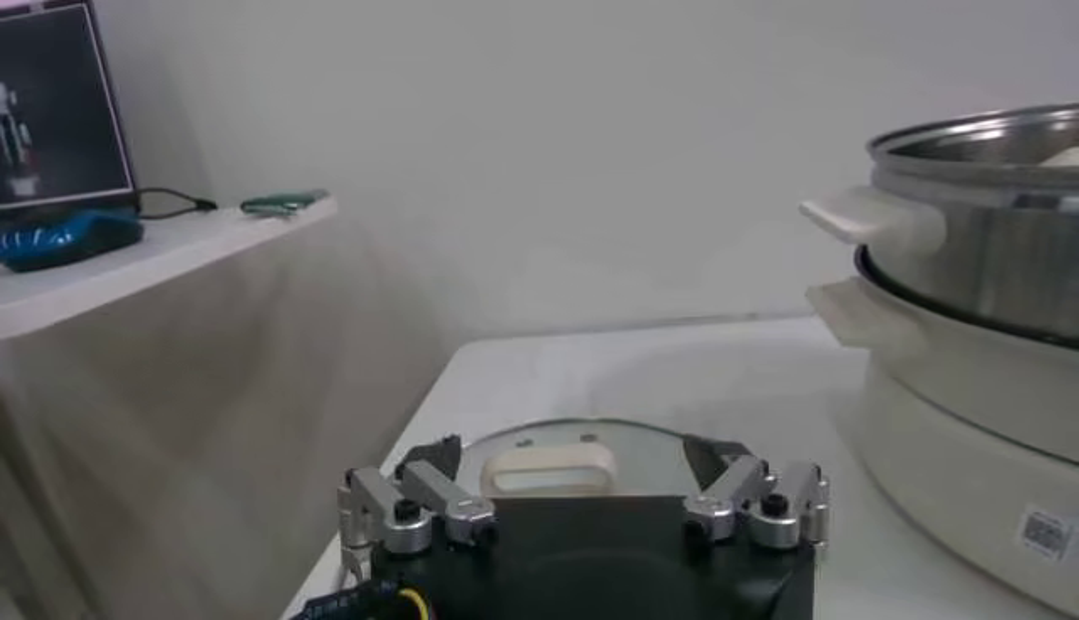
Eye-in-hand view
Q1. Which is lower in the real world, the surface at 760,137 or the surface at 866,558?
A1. the surface at 866,558

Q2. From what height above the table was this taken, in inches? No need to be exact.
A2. ~11 inches

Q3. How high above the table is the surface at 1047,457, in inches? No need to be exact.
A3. ~4 inches

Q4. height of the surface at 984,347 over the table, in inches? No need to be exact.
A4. ~5 inches

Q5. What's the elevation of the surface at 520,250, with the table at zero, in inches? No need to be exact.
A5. ~4 inches

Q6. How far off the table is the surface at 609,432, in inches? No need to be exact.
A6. ~0 inches

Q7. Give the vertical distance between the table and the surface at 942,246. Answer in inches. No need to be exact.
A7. ~7 inches

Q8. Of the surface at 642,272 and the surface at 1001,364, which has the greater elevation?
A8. the surface at 1001,364

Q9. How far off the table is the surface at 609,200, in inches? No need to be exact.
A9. ~6 inches

